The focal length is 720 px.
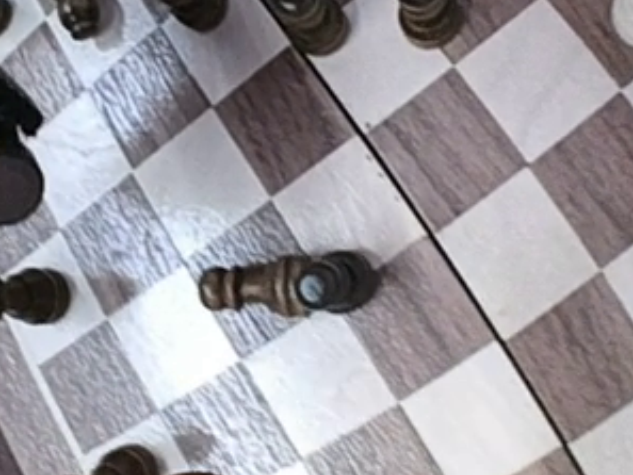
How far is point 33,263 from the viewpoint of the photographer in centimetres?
20.7

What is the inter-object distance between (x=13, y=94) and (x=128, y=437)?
4.26 inches

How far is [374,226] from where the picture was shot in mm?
179

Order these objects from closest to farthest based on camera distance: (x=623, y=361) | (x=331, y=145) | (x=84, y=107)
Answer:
(x=623, y=361) < (x=331, y=145) < (x=84, y=107)

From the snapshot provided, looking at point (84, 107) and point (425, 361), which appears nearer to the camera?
point (425, 361)

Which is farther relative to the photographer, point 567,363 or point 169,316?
point 169,316

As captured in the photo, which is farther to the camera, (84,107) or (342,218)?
(84,107)

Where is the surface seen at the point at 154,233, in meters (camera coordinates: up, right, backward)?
(0.001, -0.044, -0.195)

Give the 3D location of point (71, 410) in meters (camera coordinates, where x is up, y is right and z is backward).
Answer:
(-0.052, -0.071, -0.201)

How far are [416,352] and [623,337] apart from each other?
1.98 inches

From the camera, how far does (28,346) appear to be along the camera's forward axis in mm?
206

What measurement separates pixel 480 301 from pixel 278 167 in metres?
0.062

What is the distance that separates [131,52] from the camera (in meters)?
0.200

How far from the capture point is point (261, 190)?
0.615ft

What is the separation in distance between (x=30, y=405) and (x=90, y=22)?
4.64 inches

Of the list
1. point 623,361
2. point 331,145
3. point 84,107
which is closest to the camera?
point 623,361

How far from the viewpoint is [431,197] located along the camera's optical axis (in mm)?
175

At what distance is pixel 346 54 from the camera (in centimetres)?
18.2

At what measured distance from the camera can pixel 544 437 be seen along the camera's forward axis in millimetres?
166

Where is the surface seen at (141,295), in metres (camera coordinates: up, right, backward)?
(-0.016, -0.048, -0.196)

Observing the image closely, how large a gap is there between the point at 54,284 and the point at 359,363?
8.9cm

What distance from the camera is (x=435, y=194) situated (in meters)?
0.175

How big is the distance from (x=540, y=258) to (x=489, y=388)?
0.108 ft
